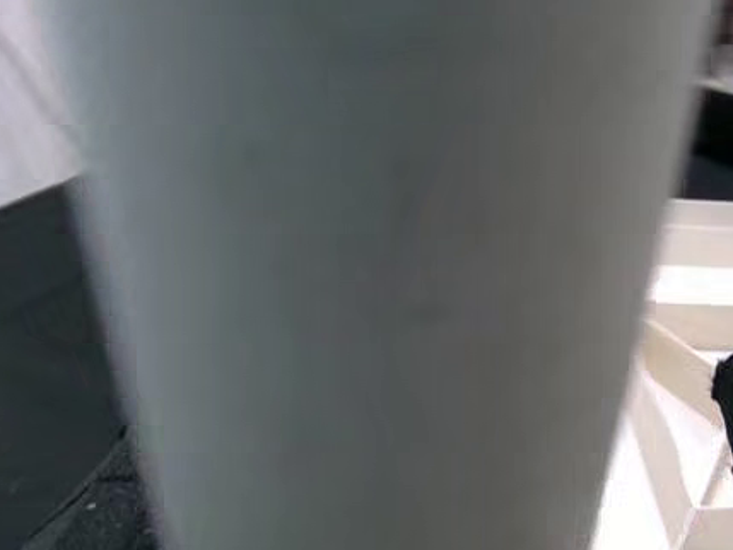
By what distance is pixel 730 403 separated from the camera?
0.092m

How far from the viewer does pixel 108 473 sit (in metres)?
0.073

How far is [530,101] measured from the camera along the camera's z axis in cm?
4.3

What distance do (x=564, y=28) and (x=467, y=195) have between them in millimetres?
12

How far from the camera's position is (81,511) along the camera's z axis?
69mm

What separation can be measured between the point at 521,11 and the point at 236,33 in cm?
1.7

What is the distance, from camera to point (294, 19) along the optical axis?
0.042 meters

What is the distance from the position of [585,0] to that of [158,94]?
2.8 centimetres

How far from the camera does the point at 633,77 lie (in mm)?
45

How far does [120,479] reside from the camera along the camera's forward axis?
0.072 meters

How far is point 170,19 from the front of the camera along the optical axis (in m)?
0.044

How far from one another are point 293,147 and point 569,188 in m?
0.019

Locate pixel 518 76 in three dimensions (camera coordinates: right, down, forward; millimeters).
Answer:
(10, -12, 42)

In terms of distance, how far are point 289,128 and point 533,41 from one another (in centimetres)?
1.6

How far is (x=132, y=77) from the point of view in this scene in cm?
4.7

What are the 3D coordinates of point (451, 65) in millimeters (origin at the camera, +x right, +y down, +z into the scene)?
(5, -13, 42)

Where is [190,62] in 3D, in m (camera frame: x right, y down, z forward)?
(-0.011, -0.013, 0.044)
